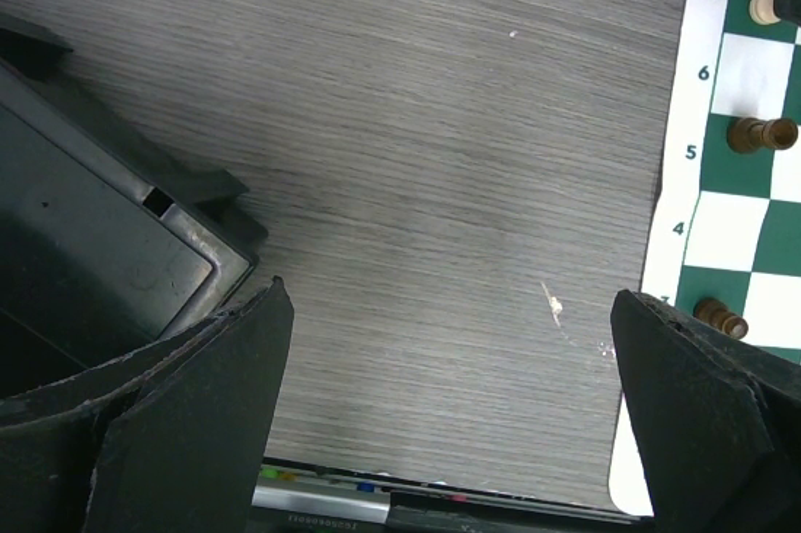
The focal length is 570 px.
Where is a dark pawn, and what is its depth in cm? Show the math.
Location: (749, 134)
Endpoints: (727, 136), (797, 136)
Size in the image = 797 - 727 = 70 px
Actual size: about 3.2 cm
Distance from the camera = focal length * actual size / size in the image = 570 * 3.2 / 70 = 26.1 cm
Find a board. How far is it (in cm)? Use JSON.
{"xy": [765, 230], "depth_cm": 27.8}
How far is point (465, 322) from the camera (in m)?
0.271
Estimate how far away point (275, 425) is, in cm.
26.8
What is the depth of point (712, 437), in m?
0.093
